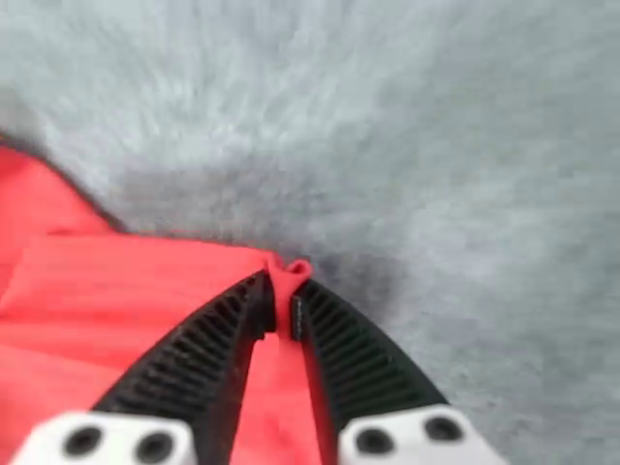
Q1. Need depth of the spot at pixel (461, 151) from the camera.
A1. About 15.4 centimeters.

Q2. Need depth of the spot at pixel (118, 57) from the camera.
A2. About 14.7 centimeters.

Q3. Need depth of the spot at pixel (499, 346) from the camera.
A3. About 18.3 centimeters.

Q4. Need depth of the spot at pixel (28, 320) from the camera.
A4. About 17.2 centimeters.

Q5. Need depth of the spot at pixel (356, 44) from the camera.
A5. About 14.2 centimeters.

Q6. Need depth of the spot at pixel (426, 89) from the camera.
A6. About 14.6 centimeters.

